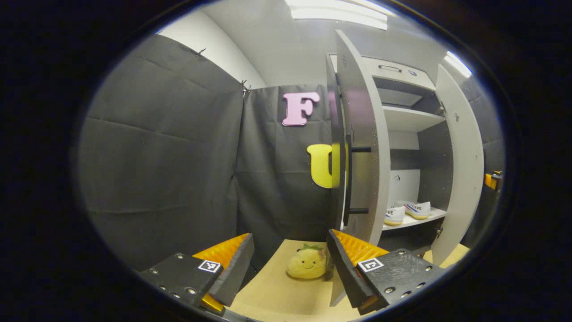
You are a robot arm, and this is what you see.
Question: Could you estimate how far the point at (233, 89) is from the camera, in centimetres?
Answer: 114.0 centimeters

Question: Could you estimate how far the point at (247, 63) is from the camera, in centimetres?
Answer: 228.8 centimeters

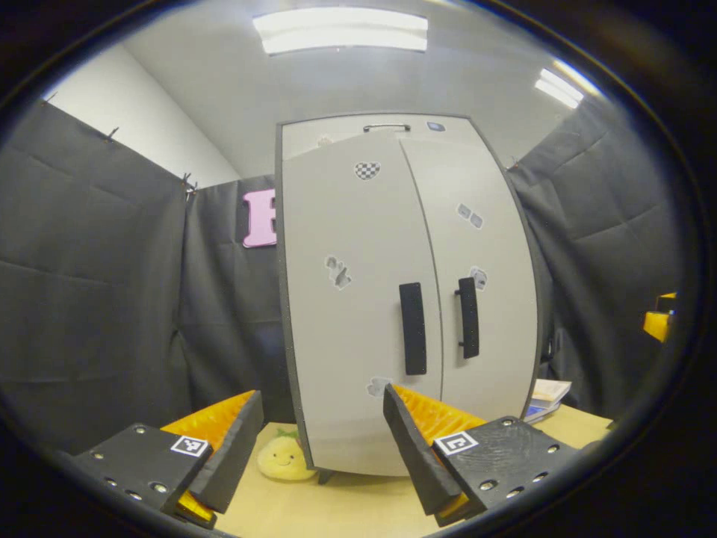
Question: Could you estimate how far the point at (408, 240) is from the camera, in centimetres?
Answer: 44.6 centimeters

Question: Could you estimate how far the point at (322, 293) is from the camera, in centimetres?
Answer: 44.7 centimeters

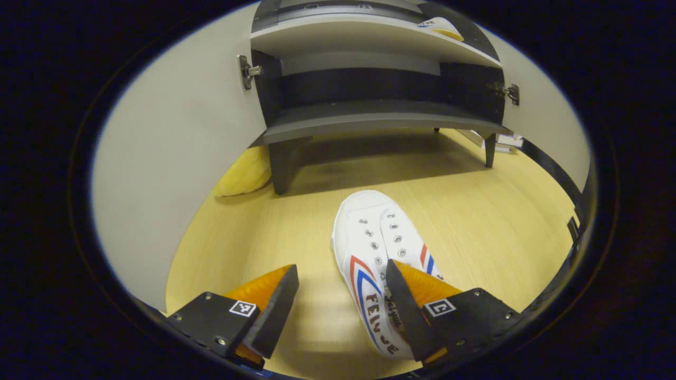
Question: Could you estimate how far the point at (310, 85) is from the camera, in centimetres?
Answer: 35.4 centimeters

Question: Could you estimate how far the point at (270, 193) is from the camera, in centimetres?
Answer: 31.4 centimeters

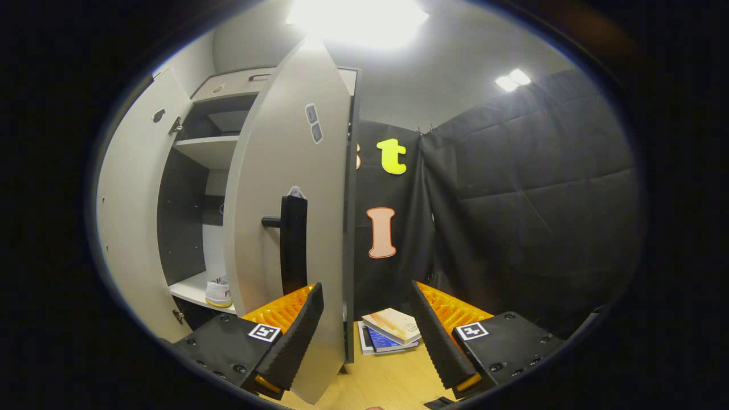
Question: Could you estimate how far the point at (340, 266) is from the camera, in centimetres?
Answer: 33.8 centimeters

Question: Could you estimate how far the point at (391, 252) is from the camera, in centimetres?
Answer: 101.0 centimeters

